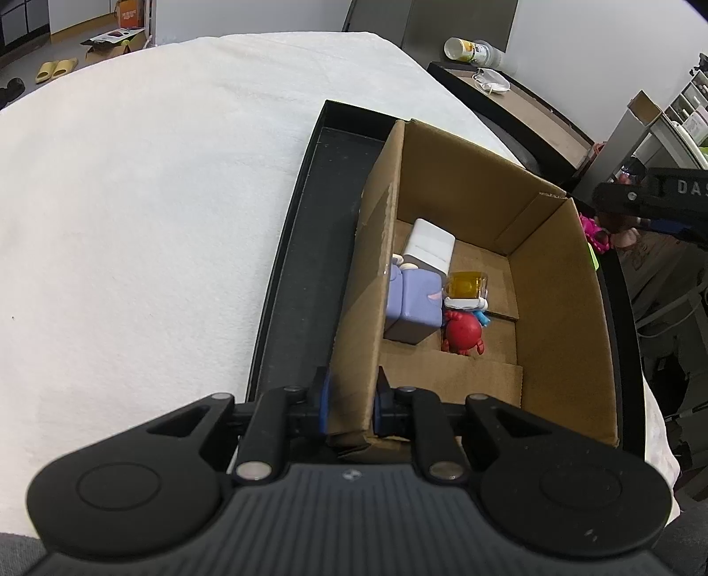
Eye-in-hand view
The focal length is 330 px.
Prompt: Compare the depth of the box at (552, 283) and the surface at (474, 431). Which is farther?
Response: the box at (552, 283)

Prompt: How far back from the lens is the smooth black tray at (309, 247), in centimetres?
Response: Somewhere near 24.5 centimetres.

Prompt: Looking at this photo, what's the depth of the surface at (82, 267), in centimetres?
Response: Close to 18.9 centimetres.

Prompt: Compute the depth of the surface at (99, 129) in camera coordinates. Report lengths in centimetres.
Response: Close to 25.0 centimetres.

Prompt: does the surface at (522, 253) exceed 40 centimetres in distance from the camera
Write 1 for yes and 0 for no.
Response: 0

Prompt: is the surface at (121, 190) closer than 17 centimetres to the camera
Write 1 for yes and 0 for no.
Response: 0

